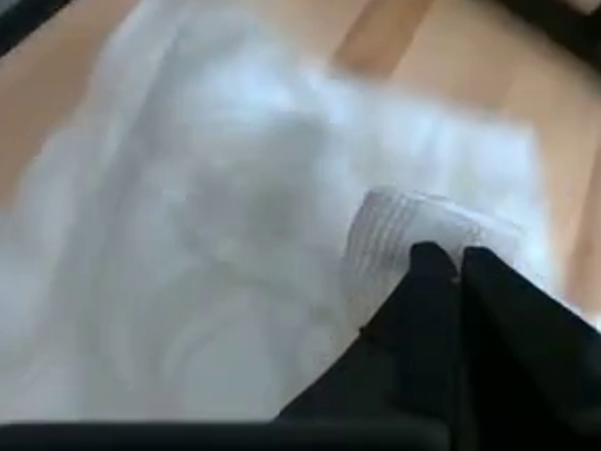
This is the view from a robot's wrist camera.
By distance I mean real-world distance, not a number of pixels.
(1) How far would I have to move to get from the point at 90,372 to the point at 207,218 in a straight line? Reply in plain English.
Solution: 100 millimetres or so.
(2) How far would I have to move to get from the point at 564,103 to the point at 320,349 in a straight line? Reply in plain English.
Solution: 336 millimetres or so.
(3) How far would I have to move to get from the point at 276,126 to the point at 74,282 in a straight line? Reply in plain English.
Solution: 149 millimetres or so.
